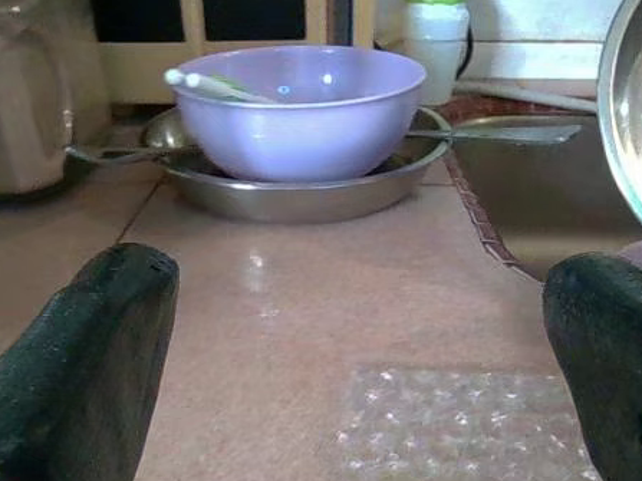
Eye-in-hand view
* **depth at the steel dish near (290, 188):** 28 cm
* **shallower of the spot at pixel (174, 6) and the spot at pixel (115, 300):** the spot at pixel (115, 300)
* **distance from camera to the spot at pixel (342, 66):** 37 cm
* **the spot at pixel (366, 75) camera depth:** 37 cm
* **the spot at pixel (457, 371) distance from viewpoint:** 21 cm
* **the spot at pixel (58, 397) or the spot at pixel (114, 220) nearer camera:** the spot at pixel (58, 397)
